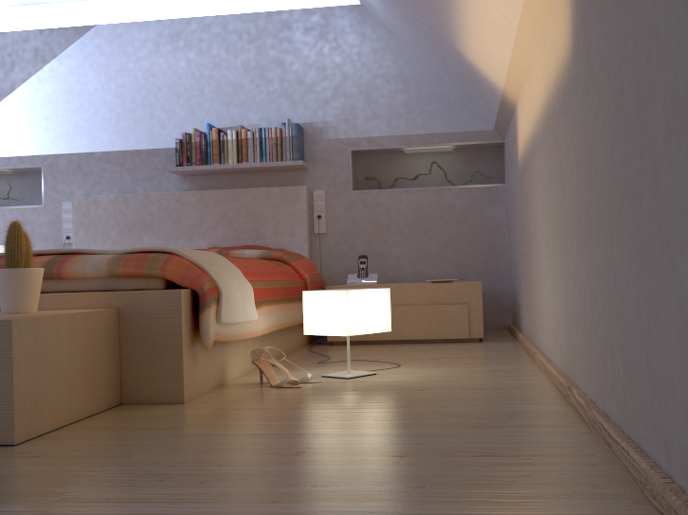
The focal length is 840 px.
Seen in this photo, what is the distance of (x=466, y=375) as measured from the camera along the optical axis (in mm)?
3126

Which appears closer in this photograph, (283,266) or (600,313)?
(600,313)

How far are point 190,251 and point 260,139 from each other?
2.67 m

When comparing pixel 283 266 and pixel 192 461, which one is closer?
pixel 192 461

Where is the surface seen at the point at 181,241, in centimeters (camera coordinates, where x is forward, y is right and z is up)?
(568, -110, 11)

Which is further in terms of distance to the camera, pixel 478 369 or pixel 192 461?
pixel 478 369

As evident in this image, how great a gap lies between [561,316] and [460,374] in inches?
23.0

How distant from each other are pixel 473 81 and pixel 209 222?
2016 millimetres

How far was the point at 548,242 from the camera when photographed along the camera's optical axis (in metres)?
3.03

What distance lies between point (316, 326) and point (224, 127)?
292 centimetres

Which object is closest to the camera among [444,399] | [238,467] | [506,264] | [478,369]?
[238,467]

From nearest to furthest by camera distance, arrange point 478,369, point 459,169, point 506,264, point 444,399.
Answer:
1. point 444,399
2. point 478,369
3. point 506,264
4. point 459,169

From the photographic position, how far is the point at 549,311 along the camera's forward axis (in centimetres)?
308

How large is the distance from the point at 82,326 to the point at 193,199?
3.32 meters

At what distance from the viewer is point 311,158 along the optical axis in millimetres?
5671

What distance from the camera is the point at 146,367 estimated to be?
8.69 ft

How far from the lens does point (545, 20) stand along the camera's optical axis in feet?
9.42

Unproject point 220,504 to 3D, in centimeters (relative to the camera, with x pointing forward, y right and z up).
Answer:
(144, -21, -42)

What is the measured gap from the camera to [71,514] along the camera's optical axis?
1.41 meters

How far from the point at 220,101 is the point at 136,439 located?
13.2 feet

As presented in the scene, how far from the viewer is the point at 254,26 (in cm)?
574

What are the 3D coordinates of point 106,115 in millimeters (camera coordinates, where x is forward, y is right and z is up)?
(5876, -1662, 999)

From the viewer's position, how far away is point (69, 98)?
5.91 meters
